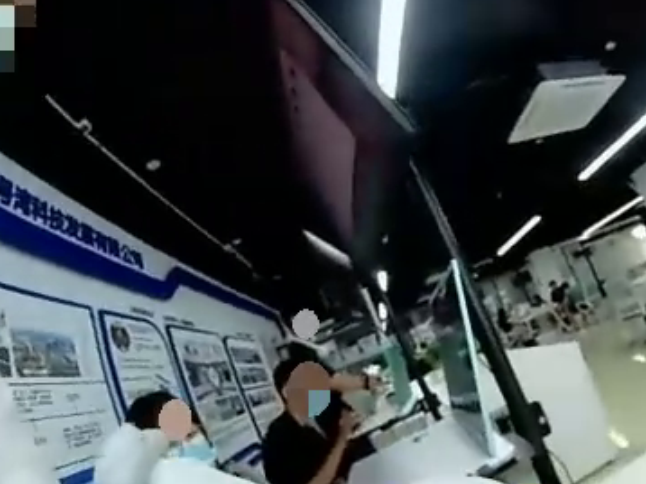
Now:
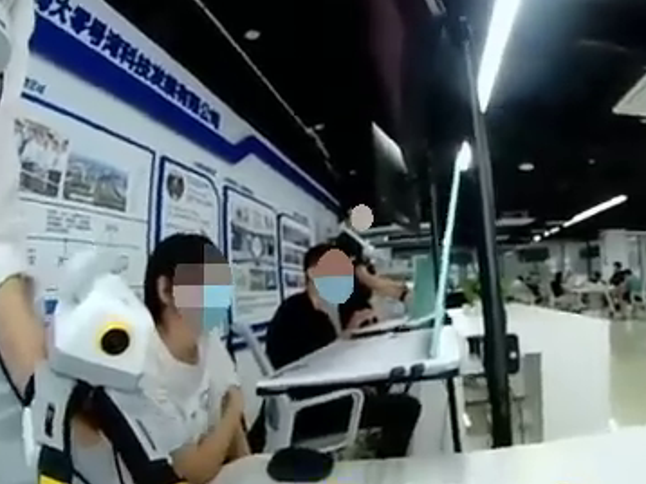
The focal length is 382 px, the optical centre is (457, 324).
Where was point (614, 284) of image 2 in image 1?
[557, 301]
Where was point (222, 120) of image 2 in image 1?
[145, 258]
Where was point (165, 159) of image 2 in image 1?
[102, 312]
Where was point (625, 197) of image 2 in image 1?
[539, 217]
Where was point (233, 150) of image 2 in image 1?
[163, 286]
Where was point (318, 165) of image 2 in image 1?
[245, 278]
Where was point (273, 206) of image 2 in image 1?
[216, 332]
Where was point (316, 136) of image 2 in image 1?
[235, 251]
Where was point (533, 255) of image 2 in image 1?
hidden
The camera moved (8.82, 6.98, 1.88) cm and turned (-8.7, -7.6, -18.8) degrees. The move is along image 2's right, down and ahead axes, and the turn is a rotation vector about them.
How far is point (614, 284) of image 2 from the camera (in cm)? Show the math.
Same point in image 1: (557, 301)
Lens distortion: too large to triangulate
Depth: about 507.0 cm
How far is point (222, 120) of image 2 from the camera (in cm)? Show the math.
Same point in image 1: (145, 258)
Lens distortion: too large to triangulate
Depth: about 219.3 cm
